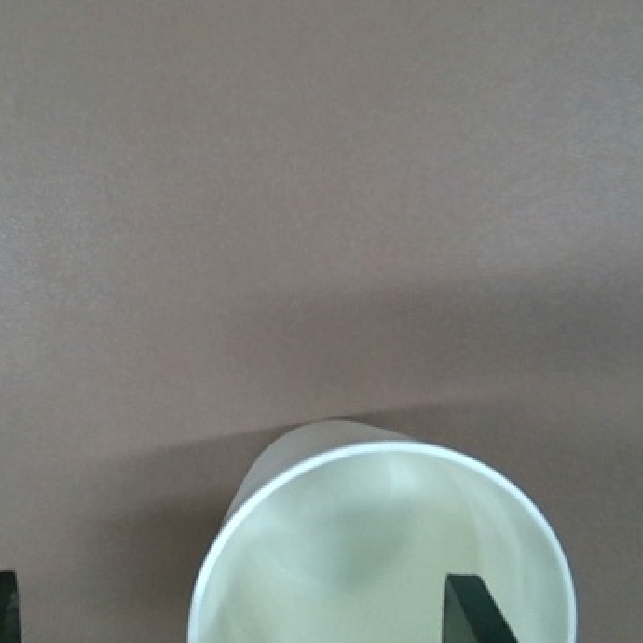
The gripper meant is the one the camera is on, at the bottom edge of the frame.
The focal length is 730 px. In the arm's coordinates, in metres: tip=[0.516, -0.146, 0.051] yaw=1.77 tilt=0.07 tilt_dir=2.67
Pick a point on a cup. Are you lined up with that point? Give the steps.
Cup: pixel (317, 599)
Where the gripper would land: (230, 614)
Gap right in the picture ≈ 0.024 m
Gap up in the picture ≈ -0.016 m, after correcting for the viewing angle (in raw pixels, the point is above the landing spot)
Picture right, in the arm's axes = (cos(yaw), sin(yaw)) = (cos(1.77), sin(1.77)) = (-0.198, 0.980)
Picture up, in the arm's axes = (-sin(yaw), cos(yaw)) = (-0.980, -0.198)
Move = gap right × picture right + gap up × picture up = 0.024 × (-0.198, 0.980) + (-0.016) × (-0.980, -0.198) = (0.011, 0.027) m
Goal = tip + move = (0.516, -0.146) + (0.011, 0.027) = (0.527, -0.119) m
Length of the move = √(0.011² + 0.027²) = 0.029 m
Lined up (within 0.02 m)? 0.029 ≥ 0.02, so no
